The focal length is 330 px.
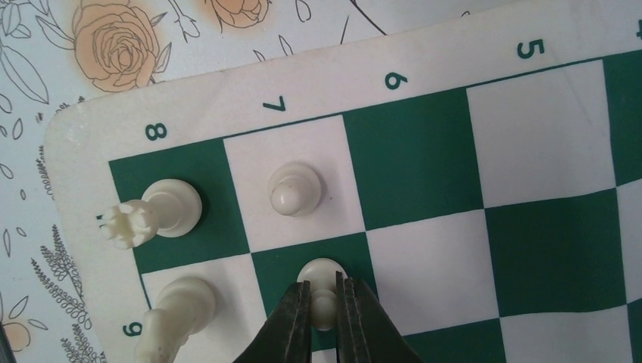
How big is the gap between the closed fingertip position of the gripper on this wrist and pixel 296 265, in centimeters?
1.5

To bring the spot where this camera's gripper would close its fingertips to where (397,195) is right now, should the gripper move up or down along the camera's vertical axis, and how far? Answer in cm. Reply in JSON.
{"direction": "up", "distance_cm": 3.1}

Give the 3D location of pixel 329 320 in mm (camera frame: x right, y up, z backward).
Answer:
(2, -35, -83)

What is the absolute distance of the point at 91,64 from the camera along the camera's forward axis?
0.099m

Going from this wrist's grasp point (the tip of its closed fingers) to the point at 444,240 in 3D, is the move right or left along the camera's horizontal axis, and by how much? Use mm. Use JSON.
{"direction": "right", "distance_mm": 36}

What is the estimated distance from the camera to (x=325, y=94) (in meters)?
0.097

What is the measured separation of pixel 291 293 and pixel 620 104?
0.357 feet

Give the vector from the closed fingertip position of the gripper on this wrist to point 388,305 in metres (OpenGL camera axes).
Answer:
(0.019, -0.005, -0.009)

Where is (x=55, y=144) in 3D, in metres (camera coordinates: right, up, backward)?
(-0.083, 0.013, -0.100)

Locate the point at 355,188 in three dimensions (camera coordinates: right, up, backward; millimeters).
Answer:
(10, -1, -100)

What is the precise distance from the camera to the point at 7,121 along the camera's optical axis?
10.1cm

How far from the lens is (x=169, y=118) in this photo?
3.87 inches

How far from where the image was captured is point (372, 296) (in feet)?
0.261

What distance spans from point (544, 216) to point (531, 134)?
1.01 inches

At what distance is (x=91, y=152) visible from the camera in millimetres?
100

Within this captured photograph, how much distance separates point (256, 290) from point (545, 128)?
101 mm

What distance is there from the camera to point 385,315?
0.232 ft

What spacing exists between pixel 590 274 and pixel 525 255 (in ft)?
0.069

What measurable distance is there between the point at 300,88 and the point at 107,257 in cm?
8.2

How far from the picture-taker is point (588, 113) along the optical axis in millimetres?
95

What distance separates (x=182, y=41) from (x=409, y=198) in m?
0.084

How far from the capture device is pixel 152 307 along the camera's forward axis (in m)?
0.106
